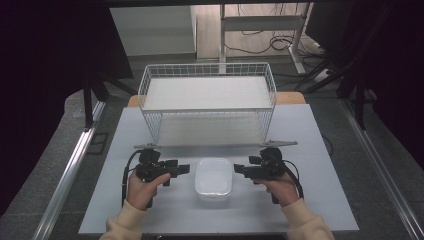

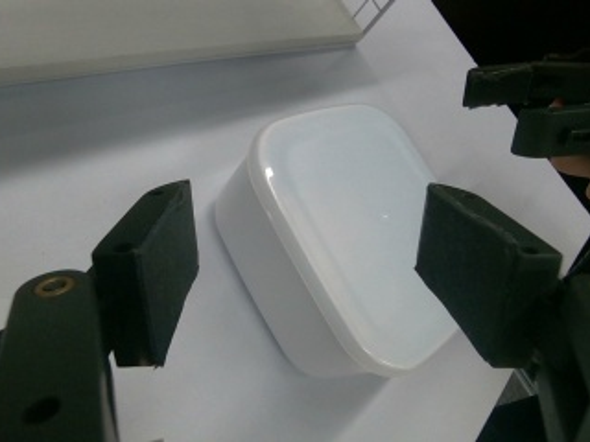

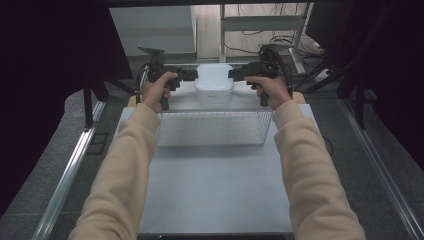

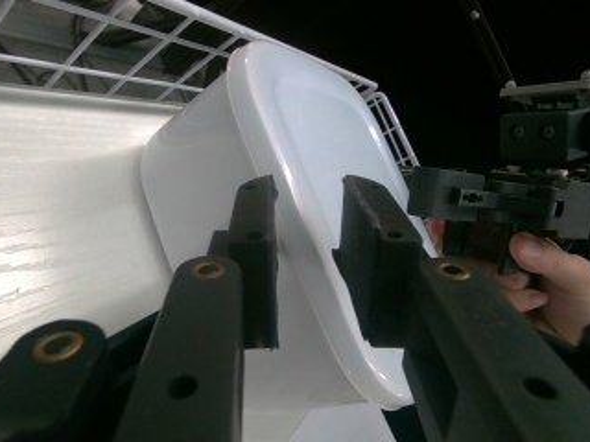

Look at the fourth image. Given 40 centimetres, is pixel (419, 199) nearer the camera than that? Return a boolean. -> true
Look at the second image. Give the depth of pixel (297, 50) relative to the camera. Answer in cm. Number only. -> 31.5
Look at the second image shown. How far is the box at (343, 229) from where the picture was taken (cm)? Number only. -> 17.5
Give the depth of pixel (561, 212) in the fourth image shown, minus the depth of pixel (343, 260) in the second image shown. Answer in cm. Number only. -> 2.7
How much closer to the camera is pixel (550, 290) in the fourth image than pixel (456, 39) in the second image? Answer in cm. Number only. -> 27.1
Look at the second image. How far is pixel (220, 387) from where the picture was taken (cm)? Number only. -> 18.1
